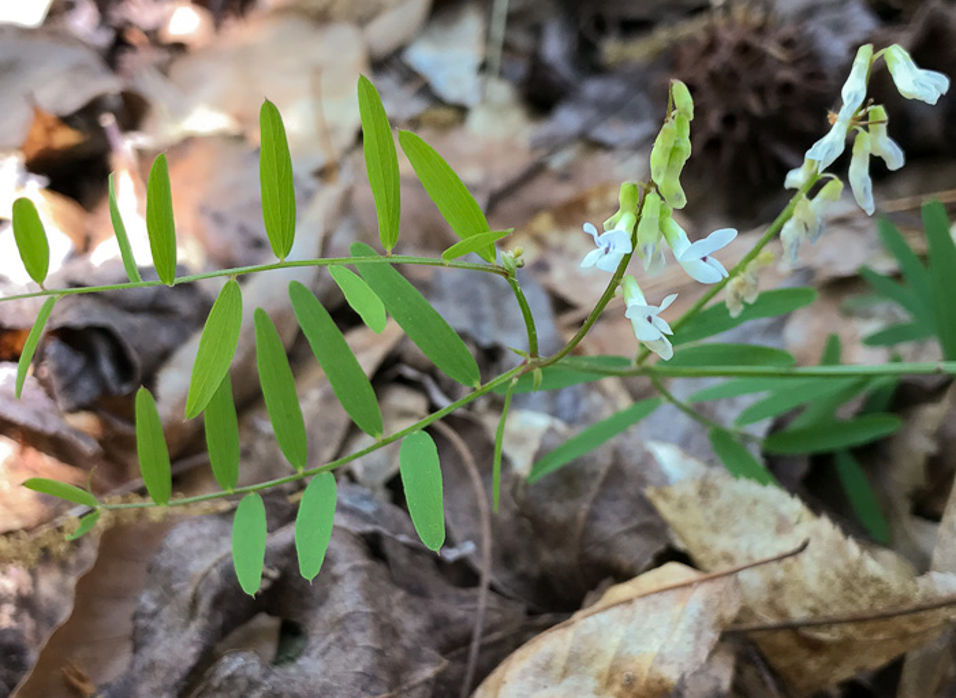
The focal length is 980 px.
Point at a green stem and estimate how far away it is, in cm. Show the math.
Pixel: (338, 461)
Edge pixels: (104, 506), (526, 366)
Size in pixels = √((526 − 104)² + (506 − 366)²) = 445 px
True size ≈ 5.0 cm
Depth = focal length × true size / size in pixels = 980 × 5.0 / 445 = 11.0 cm
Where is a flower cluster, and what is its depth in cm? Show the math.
Pixel: (657, 228)
Edge pixels: (643, 343), (676, 81)
Size in pixels = √((676 − 643)² + (343 − 81)²) = 264 px
True size ≈ 2.6 cm
Depth = focal length × true size / size in pixels = 980 × 2.6 / 264 = 9.7 cm
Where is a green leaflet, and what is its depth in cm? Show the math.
Pixel: (380, 163)
Edge pixels: (363, 75), (391, 250)
Size in pixels = √((391 − 363)² + (250 − 75)²) = 177 px
True size ≈ 1.8 cm
Depth = focal length × true size / size in pixels = 980 × 1.8 / 177 = 10.0 cm
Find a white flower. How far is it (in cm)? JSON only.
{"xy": [862, 172], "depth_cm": 10.7}
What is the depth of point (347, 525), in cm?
13.6
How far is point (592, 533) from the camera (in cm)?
14.0
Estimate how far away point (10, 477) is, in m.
0.141
